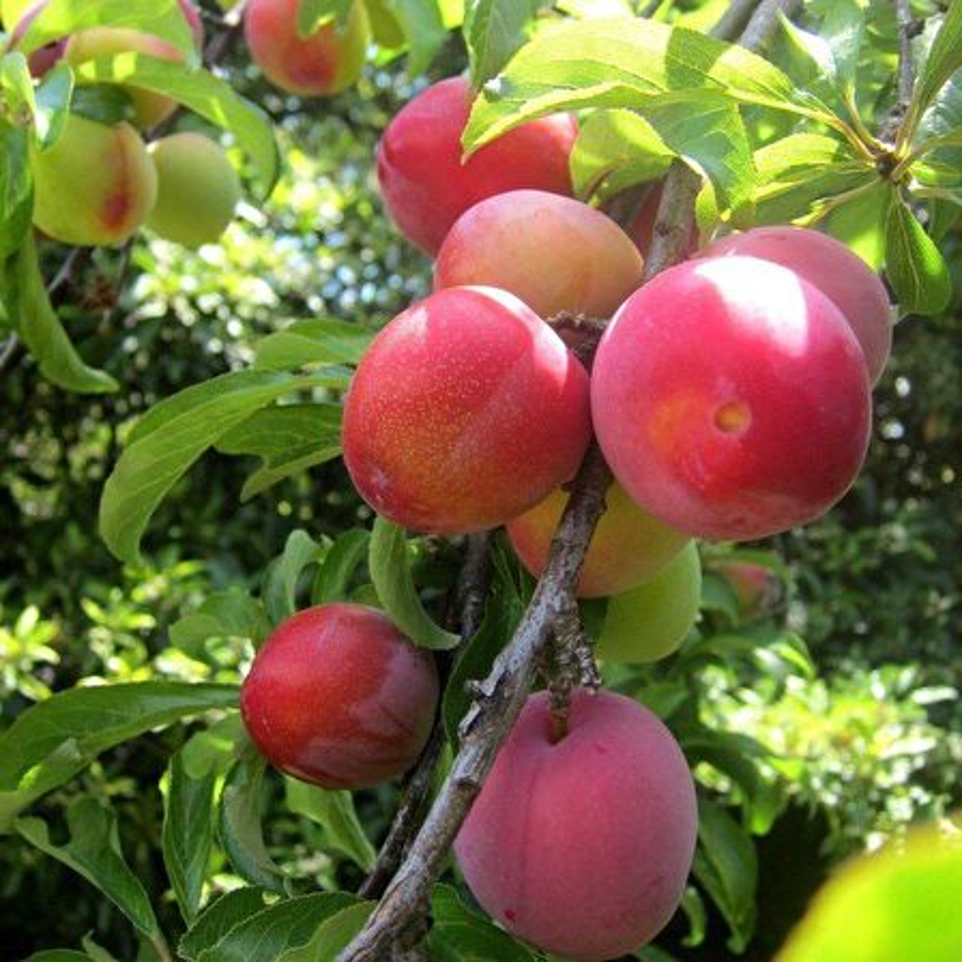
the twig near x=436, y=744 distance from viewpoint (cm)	42.0
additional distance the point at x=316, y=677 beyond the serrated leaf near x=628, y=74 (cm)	6.0
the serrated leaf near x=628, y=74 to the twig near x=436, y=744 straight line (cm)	14.6
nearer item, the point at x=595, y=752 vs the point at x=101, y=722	point at x=595, y=752
